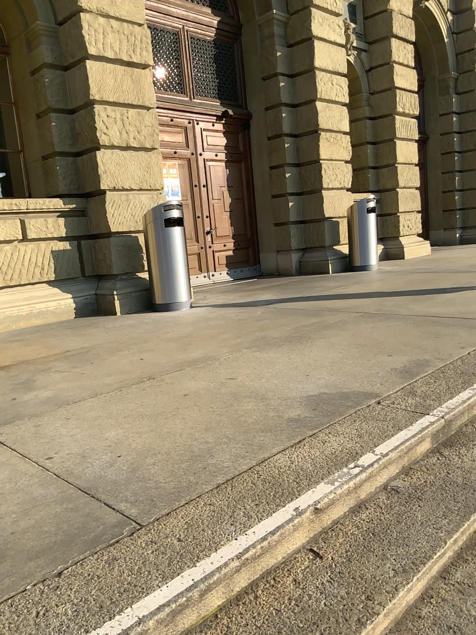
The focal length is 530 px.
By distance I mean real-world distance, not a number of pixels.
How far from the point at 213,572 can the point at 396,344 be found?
8.42 ft

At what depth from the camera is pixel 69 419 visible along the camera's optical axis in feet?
8.65

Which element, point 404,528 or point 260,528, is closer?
point 260,528

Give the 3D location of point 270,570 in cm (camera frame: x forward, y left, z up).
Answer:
(157, -10, -78)

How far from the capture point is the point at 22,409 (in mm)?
2824

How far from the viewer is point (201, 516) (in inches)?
65.0

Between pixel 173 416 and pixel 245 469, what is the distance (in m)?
0.72

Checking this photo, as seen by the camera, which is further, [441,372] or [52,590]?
[441,372]

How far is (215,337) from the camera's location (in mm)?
4215

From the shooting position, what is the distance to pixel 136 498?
5.93 ft

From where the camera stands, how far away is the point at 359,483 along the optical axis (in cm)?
190

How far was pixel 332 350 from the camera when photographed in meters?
3.65

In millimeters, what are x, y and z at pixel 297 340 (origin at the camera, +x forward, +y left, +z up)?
(4008, -461, -223)

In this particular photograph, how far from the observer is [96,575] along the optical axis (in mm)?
1396

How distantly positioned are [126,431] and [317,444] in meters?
0.89

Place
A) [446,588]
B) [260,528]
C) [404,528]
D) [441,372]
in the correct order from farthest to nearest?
[441,372]
[404,528]
[446,588]
[260,528]

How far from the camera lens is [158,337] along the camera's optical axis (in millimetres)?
4320

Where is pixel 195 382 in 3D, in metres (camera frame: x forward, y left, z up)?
(3.10, 0.24, -0.42)

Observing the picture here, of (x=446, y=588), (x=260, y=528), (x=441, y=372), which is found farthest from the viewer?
(x=441, y=372)

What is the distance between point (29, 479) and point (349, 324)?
9.98 ft

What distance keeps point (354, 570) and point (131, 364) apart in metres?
2.30

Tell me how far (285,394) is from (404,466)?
77 cm

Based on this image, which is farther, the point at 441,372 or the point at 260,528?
the point at 441,372
